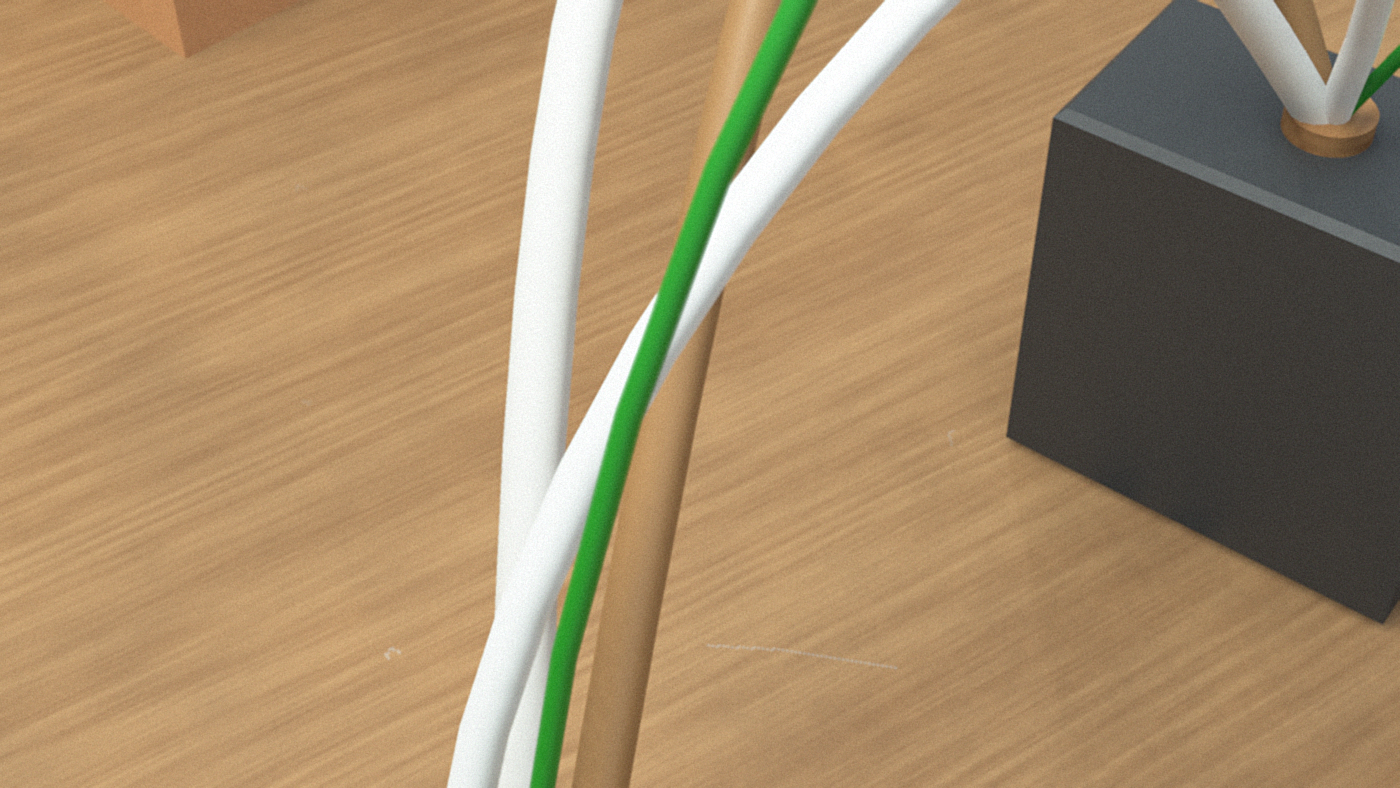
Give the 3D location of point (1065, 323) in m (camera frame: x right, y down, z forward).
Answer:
(0.081, -0.016, 0.465)

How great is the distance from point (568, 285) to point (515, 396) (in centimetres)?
1.7

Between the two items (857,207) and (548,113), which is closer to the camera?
(548,113)

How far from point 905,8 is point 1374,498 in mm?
224

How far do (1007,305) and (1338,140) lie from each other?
0.429 ft

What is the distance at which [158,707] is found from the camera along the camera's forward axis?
1.463ft

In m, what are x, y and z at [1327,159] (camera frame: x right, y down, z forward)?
(0.125, -0.047, 0.419)

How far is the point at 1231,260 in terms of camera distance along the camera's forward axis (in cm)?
42.5

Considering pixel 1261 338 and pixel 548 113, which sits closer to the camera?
pixel 548 113

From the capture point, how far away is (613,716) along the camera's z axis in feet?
0.977

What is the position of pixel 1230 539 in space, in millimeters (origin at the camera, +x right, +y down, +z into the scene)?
(119, 33, 473)

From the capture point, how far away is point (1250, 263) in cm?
42.3

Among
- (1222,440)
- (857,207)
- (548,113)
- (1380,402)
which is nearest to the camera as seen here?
(548,113)

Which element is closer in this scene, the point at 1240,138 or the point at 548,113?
the point at 548,113

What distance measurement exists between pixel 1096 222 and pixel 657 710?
0.139m

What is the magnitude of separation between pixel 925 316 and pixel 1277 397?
114 millimetres

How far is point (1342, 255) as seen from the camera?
16.05 inches

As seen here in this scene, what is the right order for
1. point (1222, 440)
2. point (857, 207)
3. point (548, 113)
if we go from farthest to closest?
1. point (857, 207)
2. point (1222, 440)
3. point (548, 113)

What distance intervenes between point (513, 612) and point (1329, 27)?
43.2 cm

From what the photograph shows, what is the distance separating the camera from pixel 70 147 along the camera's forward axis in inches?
22.88

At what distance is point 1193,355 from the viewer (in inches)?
17.60

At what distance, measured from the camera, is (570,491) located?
10.42 inches

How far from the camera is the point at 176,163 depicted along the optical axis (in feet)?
1.890
